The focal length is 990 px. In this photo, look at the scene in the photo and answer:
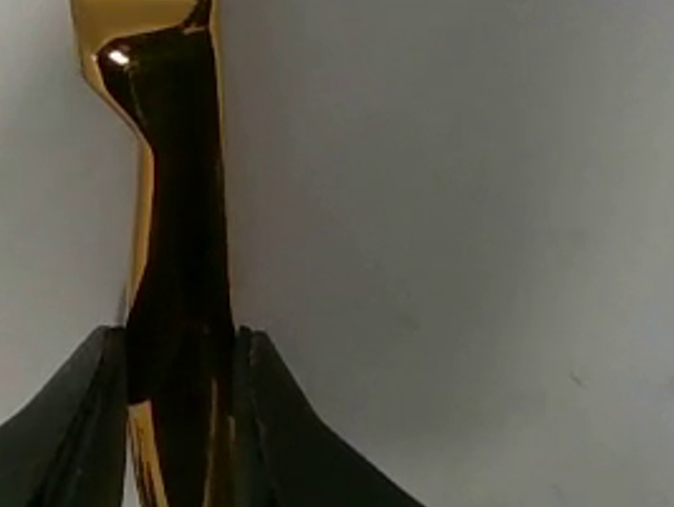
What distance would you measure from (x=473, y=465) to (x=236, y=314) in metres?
0.055

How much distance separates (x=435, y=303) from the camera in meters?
0.161

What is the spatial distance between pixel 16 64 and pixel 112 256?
0.033 m

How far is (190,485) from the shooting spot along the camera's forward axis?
6.11 inches

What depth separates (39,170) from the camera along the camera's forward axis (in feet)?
0.454

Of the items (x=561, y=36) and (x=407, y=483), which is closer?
(x=561, y=36)

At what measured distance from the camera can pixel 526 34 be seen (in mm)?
138

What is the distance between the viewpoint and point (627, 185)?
6.05 inches

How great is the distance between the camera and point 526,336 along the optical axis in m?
0.167

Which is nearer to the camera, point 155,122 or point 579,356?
point 155,122

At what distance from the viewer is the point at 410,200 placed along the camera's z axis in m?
0.150

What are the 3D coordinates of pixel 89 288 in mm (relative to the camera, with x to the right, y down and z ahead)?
(-38, 5, 150)

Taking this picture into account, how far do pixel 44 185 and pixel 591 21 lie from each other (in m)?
0.080

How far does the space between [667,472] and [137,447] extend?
0.325ft

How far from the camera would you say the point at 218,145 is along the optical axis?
0.135 m

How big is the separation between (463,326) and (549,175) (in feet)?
0.095

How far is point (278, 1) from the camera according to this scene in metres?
0.131

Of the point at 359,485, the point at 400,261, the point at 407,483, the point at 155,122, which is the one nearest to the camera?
the point at 359,485

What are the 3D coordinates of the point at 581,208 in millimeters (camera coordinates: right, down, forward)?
(37, -7, 155)

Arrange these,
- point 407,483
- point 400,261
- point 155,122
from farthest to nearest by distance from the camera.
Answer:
point 407,483
point 400,261
point 155,122

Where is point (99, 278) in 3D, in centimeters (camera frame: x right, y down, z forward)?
(-3.7, 0.4, 15.0)

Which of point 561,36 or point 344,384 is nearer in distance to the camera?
point 561,36

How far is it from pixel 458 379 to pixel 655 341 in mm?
33
